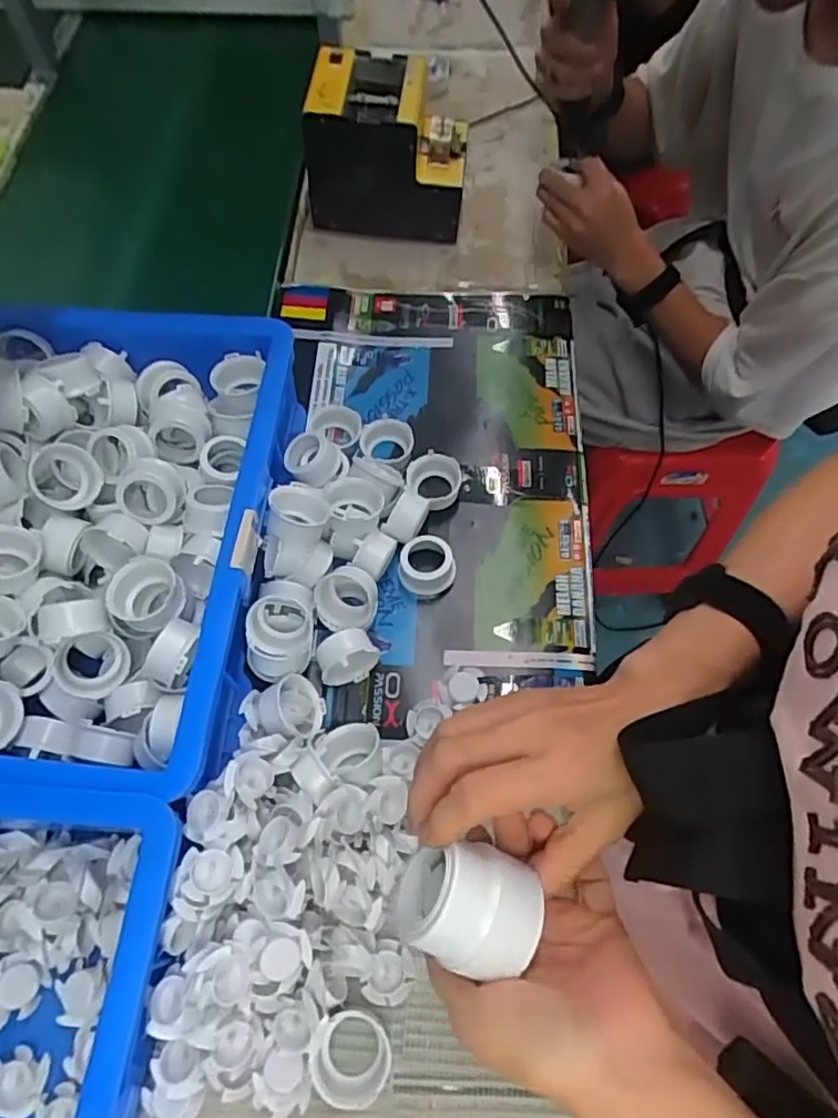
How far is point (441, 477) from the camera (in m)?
0.630
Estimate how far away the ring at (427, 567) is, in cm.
60.3
